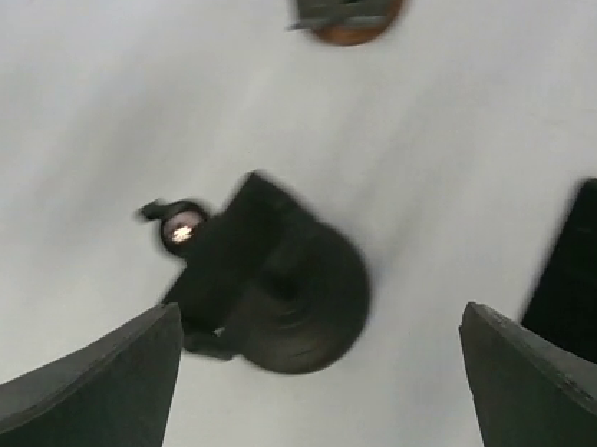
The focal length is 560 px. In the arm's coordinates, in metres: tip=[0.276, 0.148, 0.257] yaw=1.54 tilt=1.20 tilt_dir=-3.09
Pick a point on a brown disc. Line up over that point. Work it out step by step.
Brown disc: pixel (339, 36)
Spot straight below the gripper: (402, 380)
Offset right in the picture ≈ -0.037 m
Offset up in the picture ≈ 0.262 m
Picture right, in the arm's axes = (cos(yaw), sin(yaw)) = (cos(1.54), sin(1.54)) = (0.031, 1.000)
Picture up, in the arm's axes = (-sin(yaw), cos(yaw)) = (-1.000, 0.031)
Move = offset right * picture right + offset up * picture up = -0.037 * (0.031, 1.000) + 0.262 * (-1.000, 0.031) = (-0.263, -0.029) m
Target = tip + move = (0.276, 0.148) + (-0.263, -0.029) = (0.013, 0.119) m
Distance to move = sqrt((-0.263)^2 + (-0.029)^2) = 0.265 m
Lined up before moving (within 0.02 m)? 0.265 >= 0.02, so no
